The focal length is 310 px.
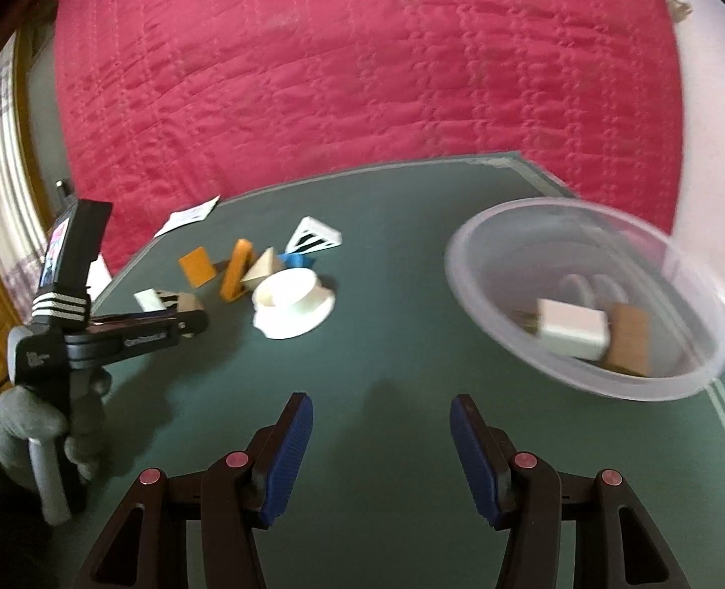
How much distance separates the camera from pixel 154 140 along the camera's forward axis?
0.565 metres

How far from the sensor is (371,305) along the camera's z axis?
23.5 centimetres

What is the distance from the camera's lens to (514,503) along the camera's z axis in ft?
0.184

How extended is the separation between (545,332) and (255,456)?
0.154m

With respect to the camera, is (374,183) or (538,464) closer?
(538,464)

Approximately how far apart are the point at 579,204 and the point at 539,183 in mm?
167

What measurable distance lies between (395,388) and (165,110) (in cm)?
77.5

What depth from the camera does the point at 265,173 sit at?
607 mm

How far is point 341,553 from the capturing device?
4.02 inches

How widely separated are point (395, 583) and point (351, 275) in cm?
23.3

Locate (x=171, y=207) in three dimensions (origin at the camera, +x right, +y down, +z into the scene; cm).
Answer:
(-48.1, -22.6, 65.8)

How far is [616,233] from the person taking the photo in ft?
0.739

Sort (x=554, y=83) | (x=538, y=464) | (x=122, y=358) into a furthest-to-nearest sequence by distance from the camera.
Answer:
(x=554, y=83)
(x=122, y=358)
(x=538, y=464)

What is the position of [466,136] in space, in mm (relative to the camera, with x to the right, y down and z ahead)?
(196, -312, 525)

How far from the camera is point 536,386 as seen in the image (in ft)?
0.487

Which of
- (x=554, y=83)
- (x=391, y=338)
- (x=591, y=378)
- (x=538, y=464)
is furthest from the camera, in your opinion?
(x=554, y=83)

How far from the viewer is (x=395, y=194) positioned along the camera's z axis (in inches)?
16.62

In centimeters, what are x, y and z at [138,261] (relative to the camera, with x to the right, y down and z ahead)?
(-43.1, -7.2, 48.5)

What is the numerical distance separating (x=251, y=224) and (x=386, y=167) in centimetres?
26.7

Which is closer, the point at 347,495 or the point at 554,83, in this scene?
the point at 347,495

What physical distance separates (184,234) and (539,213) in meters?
0.572

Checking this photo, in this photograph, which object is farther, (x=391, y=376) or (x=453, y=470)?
(x=391, y=376)

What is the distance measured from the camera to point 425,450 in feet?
0.449
